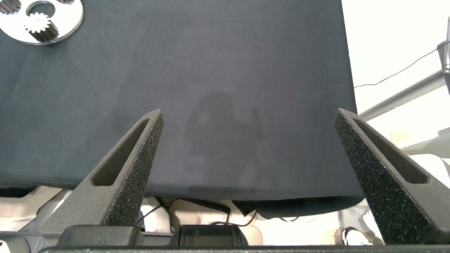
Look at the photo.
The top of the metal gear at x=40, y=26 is 3.5 centimetres above the table.
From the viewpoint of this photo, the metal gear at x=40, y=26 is 37.3 centimetres away.
